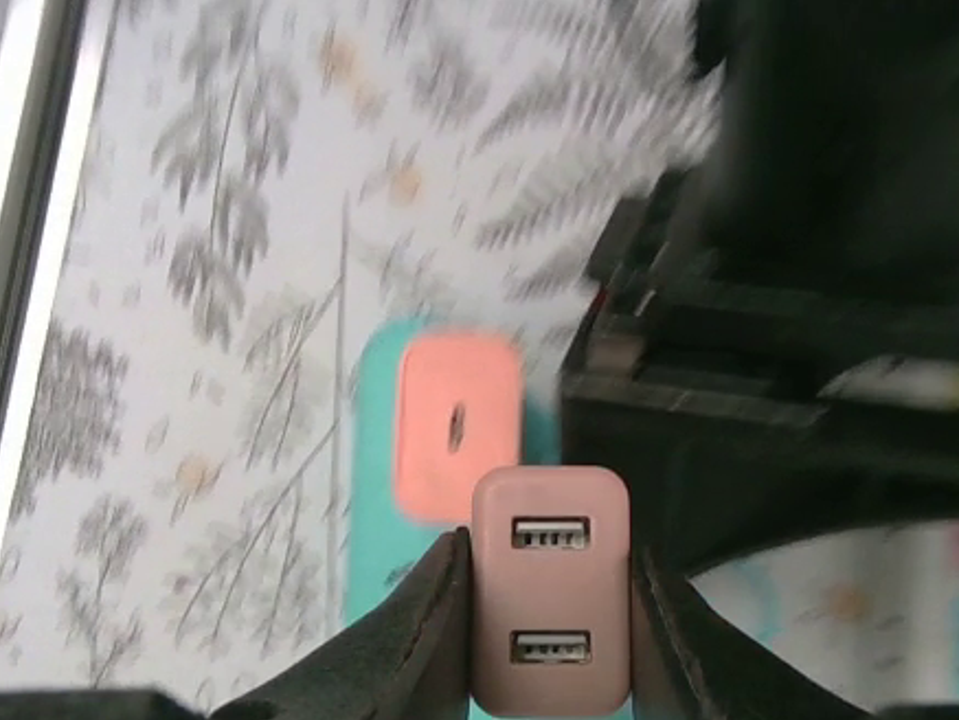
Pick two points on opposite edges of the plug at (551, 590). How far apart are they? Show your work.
Actual span ~ 3.9 cm
Edge pixels: (549, 716), (553, 466)
Apparent span = sqrt((553 - 549)**2 + (716 - 466)**2) = 250 px
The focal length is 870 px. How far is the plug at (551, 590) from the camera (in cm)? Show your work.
Distance from the camera = focal length * actual span / apparent span = 870 * 3.9 / 250 = 13.6 cm
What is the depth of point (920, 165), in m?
0.14
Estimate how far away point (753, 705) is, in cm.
7.8
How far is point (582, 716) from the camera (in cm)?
13.6
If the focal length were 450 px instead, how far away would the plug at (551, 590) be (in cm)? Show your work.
Distance from the camera = focal length * actual span / apparent span = 450 * 3.9 / 250 = 7.0 cm
